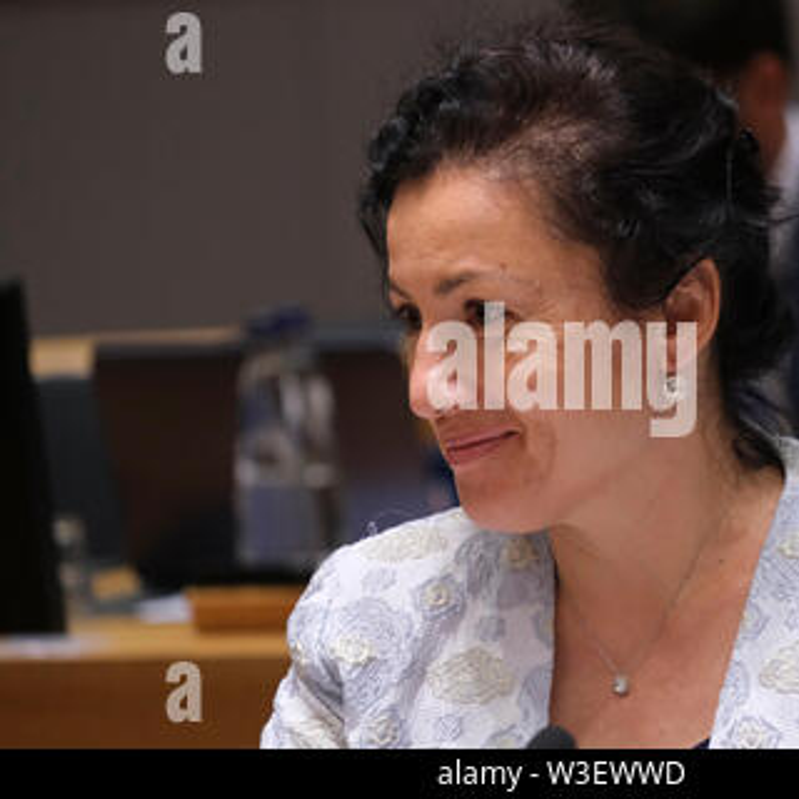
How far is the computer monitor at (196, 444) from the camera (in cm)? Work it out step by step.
Opposite edges: (109, 461), (426, 461)
Actual size ~ 18.8 cm
Size in pixels = 426 - 109 = 317 px
Focal length ~ 6260 px
Depth = focal length * actual size / size in pixels = 6260 * 18.8 / 317 = 371.3 cm
